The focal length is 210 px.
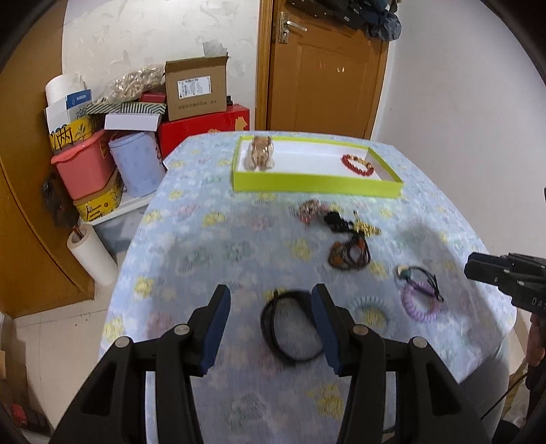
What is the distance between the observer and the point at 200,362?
0.206 ft

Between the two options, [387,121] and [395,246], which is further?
[387,121]

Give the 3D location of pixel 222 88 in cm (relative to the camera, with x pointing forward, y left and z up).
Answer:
(67.5, 19.0, 58.2)

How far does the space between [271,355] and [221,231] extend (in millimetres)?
147

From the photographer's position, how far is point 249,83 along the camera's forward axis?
82.5 centimetres

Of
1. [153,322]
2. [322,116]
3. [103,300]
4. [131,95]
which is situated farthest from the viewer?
[322,116]

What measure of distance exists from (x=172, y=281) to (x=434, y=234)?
1.206 ft

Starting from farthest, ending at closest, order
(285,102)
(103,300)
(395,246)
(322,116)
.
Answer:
1. (322,116)
2. (285,102)
3. (103,300)
4. (395,246)

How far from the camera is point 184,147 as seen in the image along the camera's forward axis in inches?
16.56

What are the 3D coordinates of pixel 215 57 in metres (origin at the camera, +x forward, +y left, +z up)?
(0.552, 0.201, 0.656)

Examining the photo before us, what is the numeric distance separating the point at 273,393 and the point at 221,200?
0.775ft

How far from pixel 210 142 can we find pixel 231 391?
467 mm

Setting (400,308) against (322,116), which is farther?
(322,116)

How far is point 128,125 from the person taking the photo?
1.718 feet

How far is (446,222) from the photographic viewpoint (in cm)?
28.1

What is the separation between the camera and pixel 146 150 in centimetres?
62.4

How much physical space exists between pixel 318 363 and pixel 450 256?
10.05 inches

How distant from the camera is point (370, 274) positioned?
0.204m

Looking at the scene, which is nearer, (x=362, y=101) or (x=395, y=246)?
(x=395, y=246)

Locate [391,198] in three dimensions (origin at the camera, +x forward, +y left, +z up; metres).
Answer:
(0.313, -0.209, 0.062)

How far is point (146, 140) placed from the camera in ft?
1.975

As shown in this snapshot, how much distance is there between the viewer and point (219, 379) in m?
0.128

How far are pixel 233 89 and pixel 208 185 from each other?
0.807 meters
